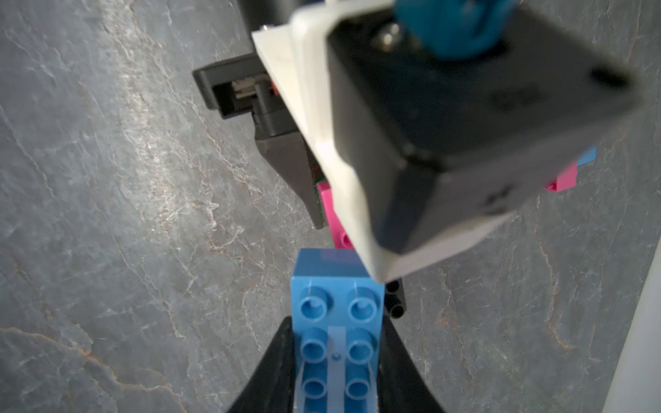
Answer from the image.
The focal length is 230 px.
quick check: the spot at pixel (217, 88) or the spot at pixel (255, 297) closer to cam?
The spot at pixel (217, 88)
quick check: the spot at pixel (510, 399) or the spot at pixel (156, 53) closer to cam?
The spot at pixel (156, 53)
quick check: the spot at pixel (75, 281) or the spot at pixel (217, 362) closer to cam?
The spot at pixel (75, 281)
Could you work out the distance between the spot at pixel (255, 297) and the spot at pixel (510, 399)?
359 mm
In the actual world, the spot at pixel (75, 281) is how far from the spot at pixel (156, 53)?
162 mm
